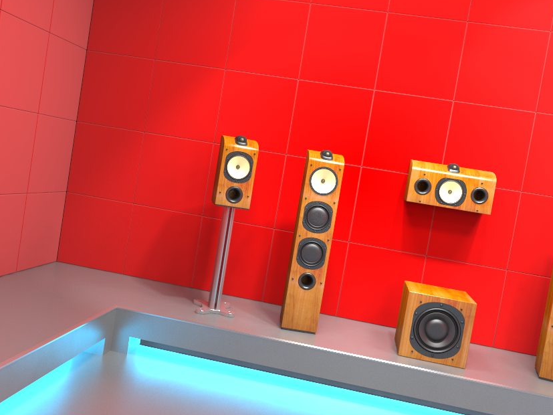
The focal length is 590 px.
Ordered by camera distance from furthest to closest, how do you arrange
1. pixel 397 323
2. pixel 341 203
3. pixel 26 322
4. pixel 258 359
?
pixel 341 203 → pixel 397 323 → pixel 258 359 → pixel 26 322

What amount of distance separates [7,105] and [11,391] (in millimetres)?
1679

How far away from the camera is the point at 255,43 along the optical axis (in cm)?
392

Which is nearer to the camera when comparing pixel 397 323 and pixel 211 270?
pixel 397 323

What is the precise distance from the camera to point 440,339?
3.25 metres

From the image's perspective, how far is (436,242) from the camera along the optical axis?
12.5ft

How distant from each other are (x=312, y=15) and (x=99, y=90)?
5.07ft

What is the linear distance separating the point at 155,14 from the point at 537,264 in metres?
2.98

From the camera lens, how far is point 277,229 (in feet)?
13.0

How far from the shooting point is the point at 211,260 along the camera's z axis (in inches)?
159

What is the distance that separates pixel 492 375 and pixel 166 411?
172 cm

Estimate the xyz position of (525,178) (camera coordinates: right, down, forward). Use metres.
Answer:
(1.55, -0.18, 3.72)

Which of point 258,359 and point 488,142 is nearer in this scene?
point 258,359

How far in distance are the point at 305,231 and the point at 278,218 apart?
23.8 inches

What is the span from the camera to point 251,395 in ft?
9.91

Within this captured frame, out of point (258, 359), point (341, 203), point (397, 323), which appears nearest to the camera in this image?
point (258, 359)

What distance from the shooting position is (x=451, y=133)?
12.4 feet

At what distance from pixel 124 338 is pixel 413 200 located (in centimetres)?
187

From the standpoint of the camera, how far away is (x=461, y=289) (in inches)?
150

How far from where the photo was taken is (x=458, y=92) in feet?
12.3

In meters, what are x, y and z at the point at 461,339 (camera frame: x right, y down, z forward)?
(1.00, 0.71, 3.22)

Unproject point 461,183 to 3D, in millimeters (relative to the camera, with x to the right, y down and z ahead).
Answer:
(1104, -146, 3553)

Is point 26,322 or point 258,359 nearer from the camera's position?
point 26,322
